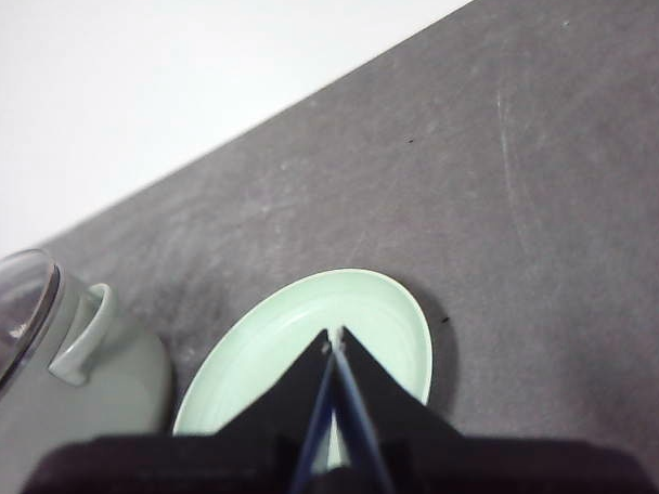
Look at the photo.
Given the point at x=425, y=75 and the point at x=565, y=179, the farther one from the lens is the point at x=425, y=75.
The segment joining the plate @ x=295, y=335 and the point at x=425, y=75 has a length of 15.1 inches.
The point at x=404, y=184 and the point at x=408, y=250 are 3.6 inches apart.
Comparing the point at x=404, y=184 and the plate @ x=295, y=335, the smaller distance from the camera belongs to the plate @ x=295, y=335.
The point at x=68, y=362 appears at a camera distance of 12.3 inches.
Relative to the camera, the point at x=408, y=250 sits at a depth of 15.6 inches.
